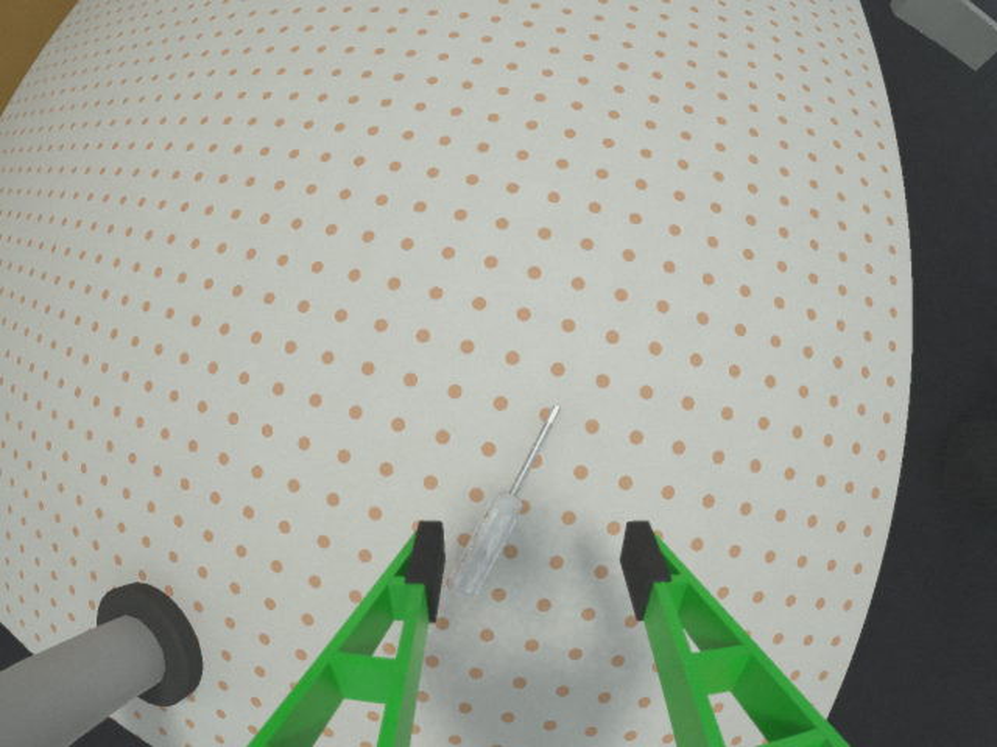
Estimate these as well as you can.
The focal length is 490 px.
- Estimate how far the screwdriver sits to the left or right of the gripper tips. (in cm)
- 1.3 centimeters left to line up with the screwdriver.
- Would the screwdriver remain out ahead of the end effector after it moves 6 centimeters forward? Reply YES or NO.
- YES
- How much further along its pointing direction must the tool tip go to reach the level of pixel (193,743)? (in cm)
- 1.6 centimeters or so.
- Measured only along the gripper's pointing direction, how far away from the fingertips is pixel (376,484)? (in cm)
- About 11.5 centimeters, forward only.
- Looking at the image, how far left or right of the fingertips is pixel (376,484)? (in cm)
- Close to 8.0 centimeters left.
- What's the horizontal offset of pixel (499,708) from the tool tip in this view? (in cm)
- Around 1.0 centimeters left.
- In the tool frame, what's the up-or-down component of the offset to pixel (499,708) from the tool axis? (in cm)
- Should be 17.6 centimeters down.
